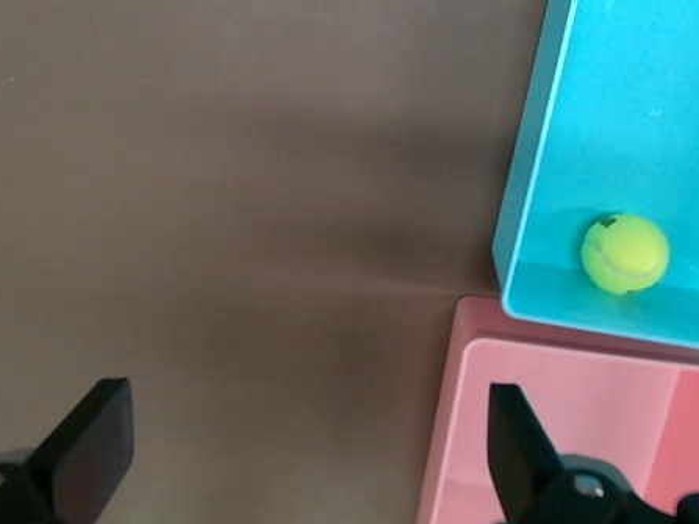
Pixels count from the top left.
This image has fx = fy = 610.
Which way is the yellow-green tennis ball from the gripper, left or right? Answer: right
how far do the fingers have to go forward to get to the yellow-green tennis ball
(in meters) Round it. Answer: 0.32
